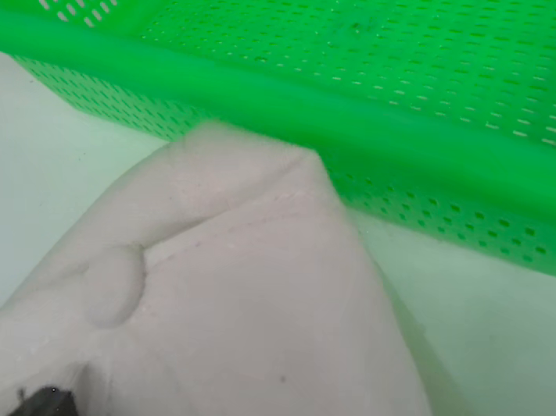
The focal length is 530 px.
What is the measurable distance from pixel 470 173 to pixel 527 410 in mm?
97

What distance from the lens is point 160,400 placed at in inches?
4.62

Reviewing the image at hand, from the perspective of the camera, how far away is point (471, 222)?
0.166 metres

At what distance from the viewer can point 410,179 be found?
118 mm

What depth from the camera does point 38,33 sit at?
18.0 cm

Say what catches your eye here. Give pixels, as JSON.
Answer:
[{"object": "white fabric cap", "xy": [238, 338]}]

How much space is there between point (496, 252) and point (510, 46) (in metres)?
0.110

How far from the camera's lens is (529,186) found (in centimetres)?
10.0

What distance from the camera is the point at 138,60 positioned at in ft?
0.512

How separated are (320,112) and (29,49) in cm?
11.4

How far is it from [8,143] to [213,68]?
21.4 centimetres

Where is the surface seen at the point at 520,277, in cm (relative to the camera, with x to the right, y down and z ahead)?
(8.8, 2.3, 18.8)

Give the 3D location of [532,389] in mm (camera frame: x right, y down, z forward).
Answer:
(81, 53, 170)

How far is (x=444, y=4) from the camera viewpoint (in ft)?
0.875

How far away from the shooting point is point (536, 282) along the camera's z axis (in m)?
0.186
